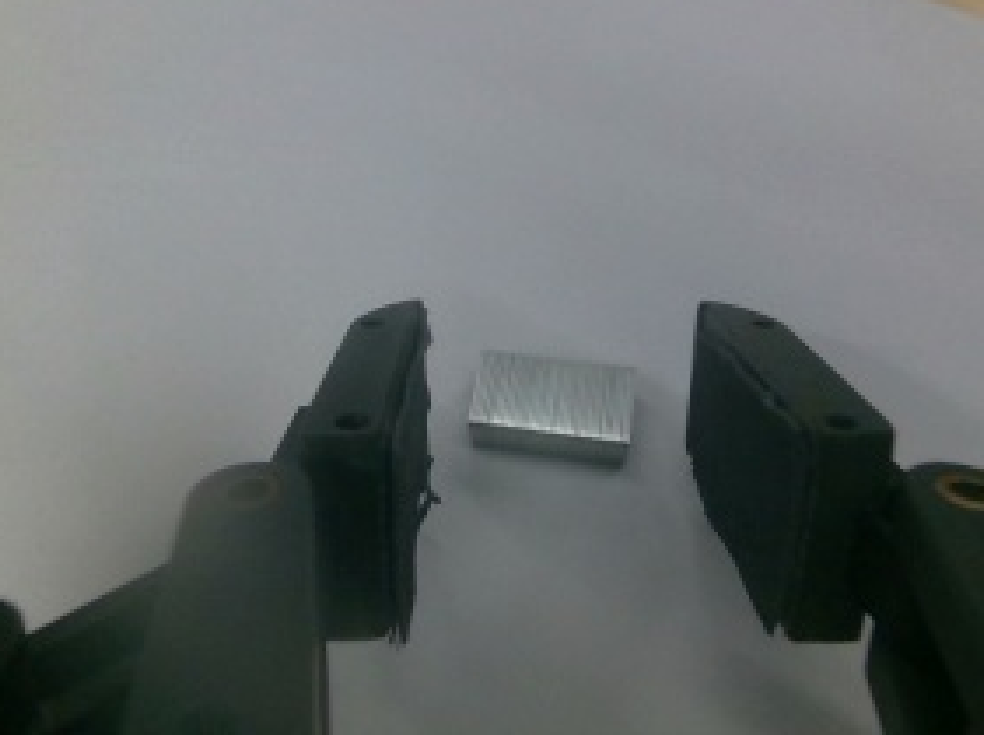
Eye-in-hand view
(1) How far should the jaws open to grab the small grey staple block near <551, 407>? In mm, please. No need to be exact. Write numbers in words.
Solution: Fourteen millimetres.
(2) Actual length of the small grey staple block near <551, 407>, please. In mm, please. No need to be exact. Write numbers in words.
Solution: Twenty-three millimetres.
